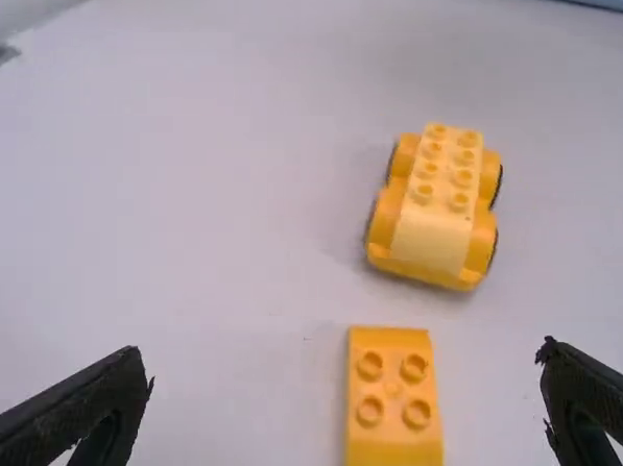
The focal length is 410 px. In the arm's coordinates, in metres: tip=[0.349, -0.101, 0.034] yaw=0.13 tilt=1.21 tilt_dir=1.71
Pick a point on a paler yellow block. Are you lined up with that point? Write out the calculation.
Paler yellow block: at (394, 430)
Spot straight below the gripper: (346, 435)
Error right in the picture ≈ 0.016 m
Error up in the picture ≈ 0.002 m
Picture right, in the arm's axes = (cos(yaw), sin(yaw)) = (cos(0.13), sin(0.13)) = (0.992, 0.130)
Picture up, in the arm's axes = (-sin(yaw), cos(yaw)) = (-0.130, 0.992)
Move = error right · picture right + error up · picture up = 0.016 · (0.992, 0.130) + 0.002 · (-0.130, 0.992) = (0.016, 0.004) m
Goal = tip + move = (0.349, -0.101) + (0.016, 0.004) = (0.365, -0.097) m
Distance to move = √(0.016² + 0.004²) = 0.016 m
Lined up (within 0.02 m)? 0.016 < 0.02, so yes
